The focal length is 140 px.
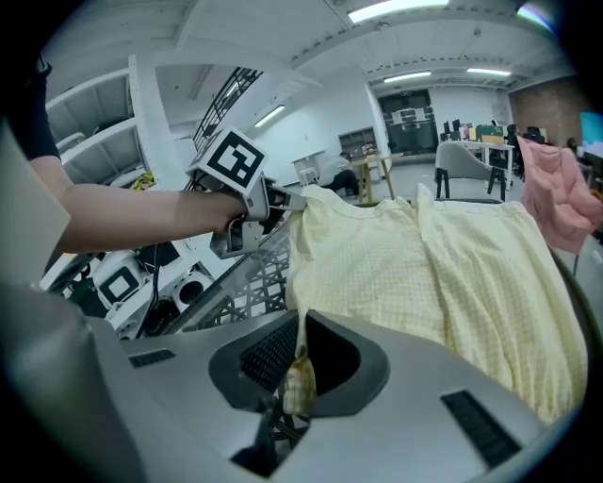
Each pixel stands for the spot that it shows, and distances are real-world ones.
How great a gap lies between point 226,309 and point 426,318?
0.277 metres

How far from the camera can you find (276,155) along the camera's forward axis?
4177mm

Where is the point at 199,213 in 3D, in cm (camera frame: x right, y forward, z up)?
(-13.3, 15.9, 3.7)

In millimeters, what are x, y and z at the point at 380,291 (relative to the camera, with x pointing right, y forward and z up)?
(87, 144, -55)

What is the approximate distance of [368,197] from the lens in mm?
1108

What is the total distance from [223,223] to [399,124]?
21.220 feet

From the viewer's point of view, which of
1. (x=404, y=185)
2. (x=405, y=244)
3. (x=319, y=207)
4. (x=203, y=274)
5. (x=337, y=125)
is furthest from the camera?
(x=337, y=125)

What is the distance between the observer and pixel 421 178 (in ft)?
7.802

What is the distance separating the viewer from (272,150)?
415.6cm

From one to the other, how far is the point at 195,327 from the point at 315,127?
4.436 meters

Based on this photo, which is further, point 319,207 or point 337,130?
point 337,130

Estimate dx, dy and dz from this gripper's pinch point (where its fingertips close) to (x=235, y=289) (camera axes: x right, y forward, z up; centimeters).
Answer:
(-12.5, 15.1, -3.9)

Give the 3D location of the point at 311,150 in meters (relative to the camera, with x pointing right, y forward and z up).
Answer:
(0.253, 3.594, 2.562)

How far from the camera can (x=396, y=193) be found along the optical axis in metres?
2.116

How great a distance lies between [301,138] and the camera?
3535 millimetres

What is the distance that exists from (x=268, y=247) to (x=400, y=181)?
3.410m

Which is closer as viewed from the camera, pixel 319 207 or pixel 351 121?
pixel 319 207

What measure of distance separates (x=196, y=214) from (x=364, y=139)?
389.7cm

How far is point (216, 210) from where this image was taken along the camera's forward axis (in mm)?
172

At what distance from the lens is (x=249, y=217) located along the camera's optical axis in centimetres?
17.7

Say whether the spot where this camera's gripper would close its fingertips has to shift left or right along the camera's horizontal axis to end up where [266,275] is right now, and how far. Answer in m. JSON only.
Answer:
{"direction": "left", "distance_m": 0.064}

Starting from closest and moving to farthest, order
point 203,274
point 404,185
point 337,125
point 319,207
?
point 319,207 → point 203,274 → point 404,185 → point 337,125

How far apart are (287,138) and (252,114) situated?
4.318ft

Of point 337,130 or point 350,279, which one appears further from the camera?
point 337,130

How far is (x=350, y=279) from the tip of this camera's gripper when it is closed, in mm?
90

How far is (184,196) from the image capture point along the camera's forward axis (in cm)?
14.4

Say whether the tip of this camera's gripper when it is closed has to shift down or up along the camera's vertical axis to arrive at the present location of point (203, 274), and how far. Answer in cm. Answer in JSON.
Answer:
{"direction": "down", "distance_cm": 19.9}
